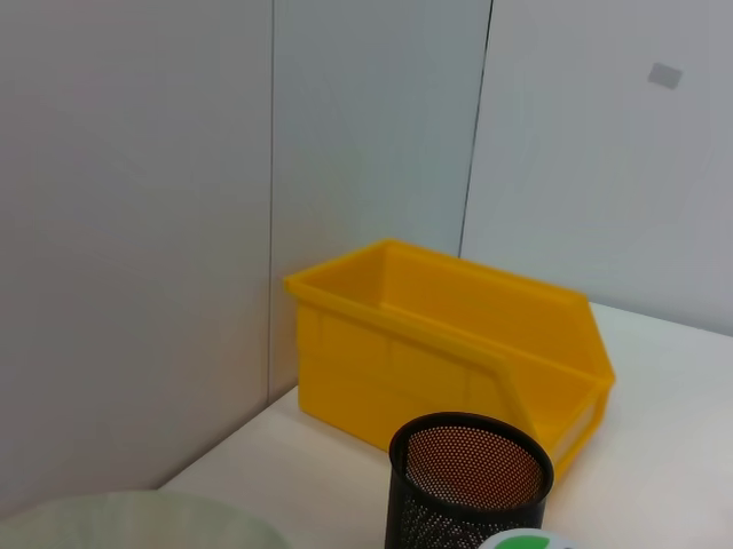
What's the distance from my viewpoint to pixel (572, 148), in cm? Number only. 81.3
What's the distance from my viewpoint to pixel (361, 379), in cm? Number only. 51.8
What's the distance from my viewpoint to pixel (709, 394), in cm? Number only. 65.5
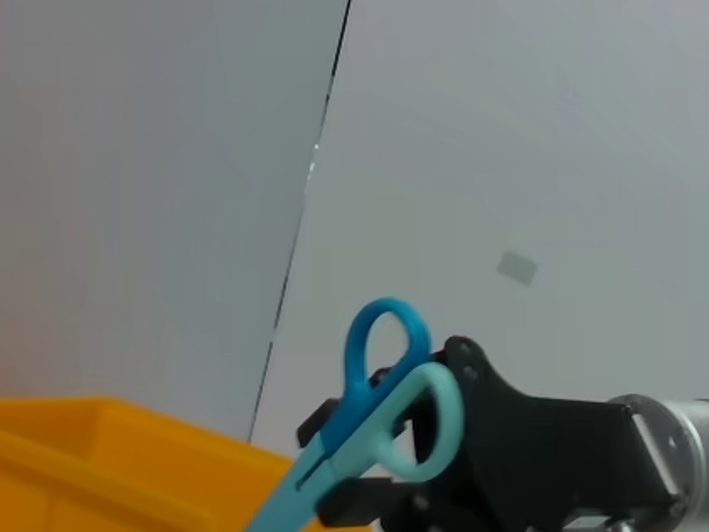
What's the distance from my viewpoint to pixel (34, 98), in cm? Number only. 57.9
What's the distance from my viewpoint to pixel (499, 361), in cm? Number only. 85.2
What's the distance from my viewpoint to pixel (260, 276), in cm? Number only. 87.3
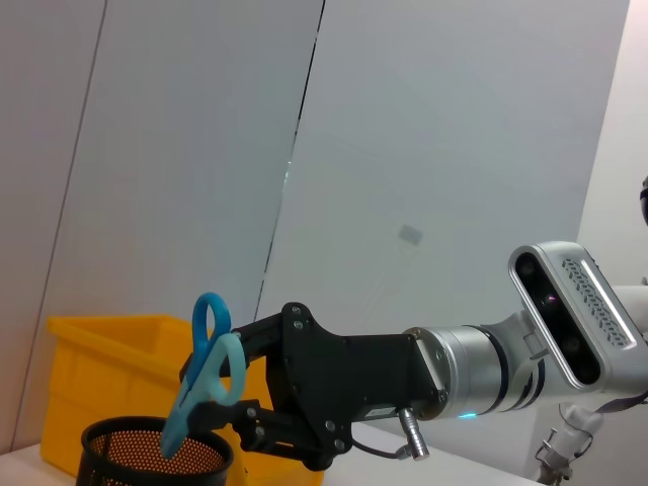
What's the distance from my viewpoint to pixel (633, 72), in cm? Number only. 238.1
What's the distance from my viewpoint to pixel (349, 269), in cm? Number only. 87.5
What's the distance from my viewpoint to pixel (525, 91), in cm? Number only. 81.4
